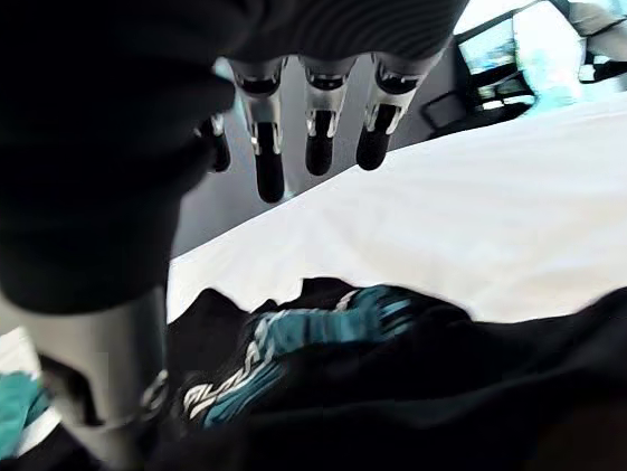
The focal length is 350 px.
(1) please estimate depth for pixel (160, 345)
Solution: about 7.9 cm
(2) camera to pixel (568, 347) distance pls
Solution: about 11.6 cm
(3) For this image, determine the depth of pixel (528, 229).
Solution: about 31.3 cm
